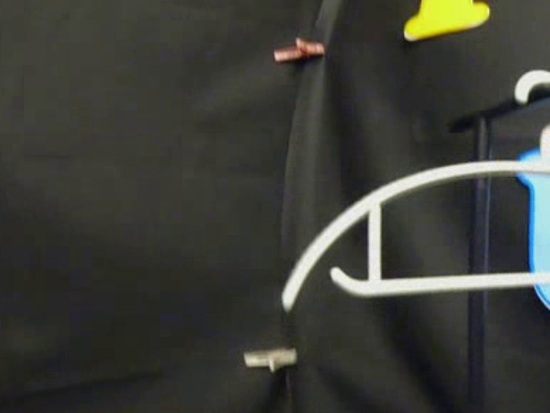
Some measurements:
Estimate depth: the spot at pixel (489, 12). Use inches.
28.1
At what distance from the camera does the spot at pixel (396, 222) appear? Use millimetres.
798
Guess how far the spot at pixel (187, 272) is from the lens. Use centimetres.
85.4
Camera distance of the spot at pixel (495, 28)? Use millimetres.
696
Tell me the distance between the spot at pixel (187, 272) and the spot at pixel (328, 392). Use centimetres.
40.1
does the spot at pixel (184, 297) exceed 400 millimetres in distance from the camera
Yes.
